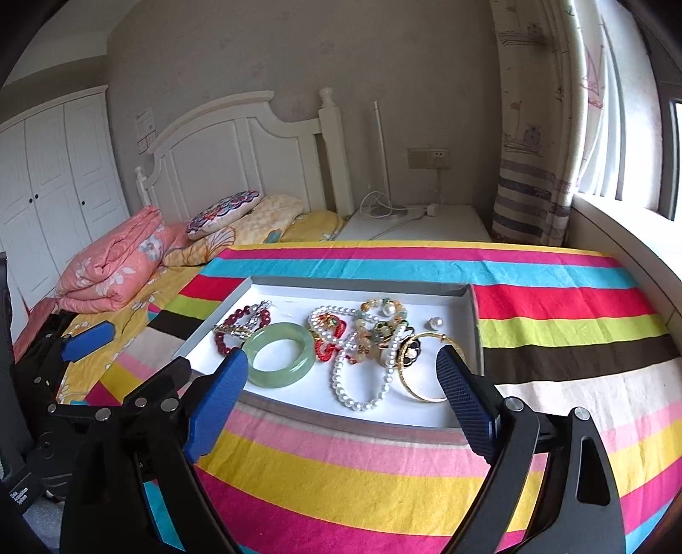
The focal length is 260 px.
Work out how far the spot at 261,355 is from the camera's viewpoint. Report lengths in meters.
=> 0.263 m
Work out how far the spot at 203,242 is from the camera's viewpoint. Report lengths in meters.
=> 0.947 m
Work out how far the spot at 316,367 is from the camera's viewpoint. Report lengths in meters.
=> 0.242 m
Work out how far the spot at 443,485 is from the camera's viewpoint. Report lengths in meters.
=> 0.130 m
